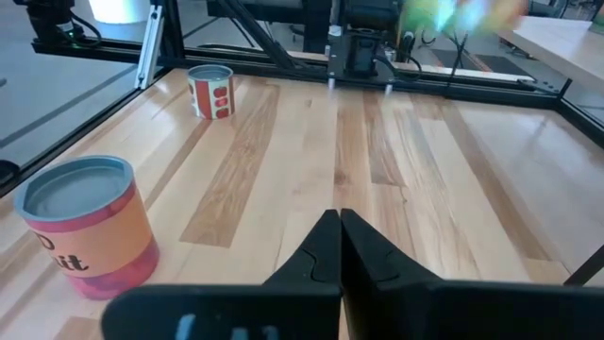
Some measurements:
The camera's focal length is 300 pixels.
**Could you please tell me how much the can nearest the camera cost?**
Sorry, I can't tell its price.

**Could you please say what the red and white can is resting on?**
The red and white can is on the wooden tabletop.

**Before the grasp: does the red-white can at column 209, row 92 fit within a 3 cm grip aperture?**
Nope

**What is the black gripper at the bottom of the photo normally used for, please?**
Grasping and moving objects.

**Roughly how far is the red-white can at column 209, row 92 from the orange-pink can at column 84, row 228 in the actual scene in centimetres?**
28.0

